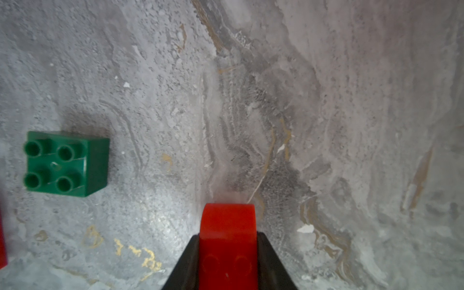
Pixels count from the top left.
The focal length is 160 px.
Would a person carrying the dark green brick @ (x=66, y=158) over to the small red lego brick @ (x=228, y=266) have to move it toward the right or the left side of the photo?
A. left B. right
B.

In the camera image, is the dark green brick @ (x=66, y=158) up or down from the small red lego brick @ (x=228, y=266)?
A. up B. down
A.

